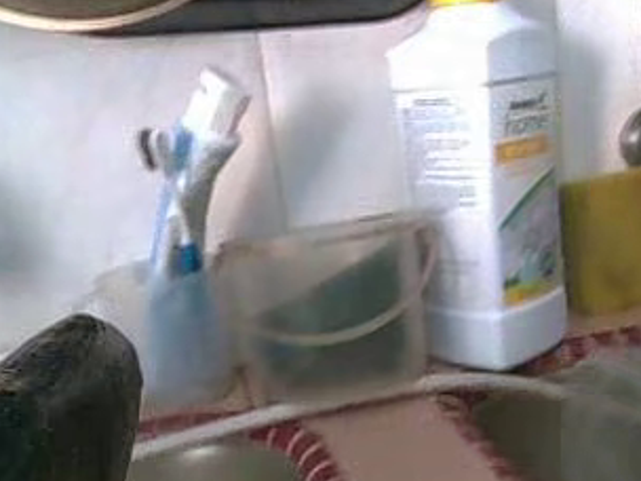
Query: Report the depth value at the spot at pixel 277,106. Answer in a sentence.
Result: Looking through the camera, the spot at pixel 277,106 is about 53.6 centimeters away.
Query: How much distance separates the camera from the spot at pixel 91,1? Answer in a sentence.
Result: In camera coordinates, the spot at pixel 91,1 has a depth of 46.2 centimeters.
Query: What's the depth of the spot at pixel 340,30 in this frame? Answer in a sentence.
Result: The estimated depth of the spot at pixel 340,30 from the camera is 53.6 centimeters.
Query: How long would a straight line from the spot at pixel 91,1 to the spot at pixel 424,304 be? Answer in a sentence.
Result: A string stretched from the spot at pixel 91,1 to the spot at pixel 424,304 would measure 24.7 centimeters.
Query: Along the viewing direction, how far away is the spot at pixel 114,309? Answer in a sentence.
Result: Along the camera's viewing axis, the spot at pixel 114,309 is 48.6 centimeters out.
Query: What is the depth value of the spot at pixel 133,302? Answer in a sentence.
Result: From the look of it, the spot at pixel 133,302 is 47.7 centimeters from the camera.
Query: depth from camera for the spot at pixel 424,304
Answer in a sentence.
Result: The spot at pixel 424,304 is at a depth of 49.9 centimeters.
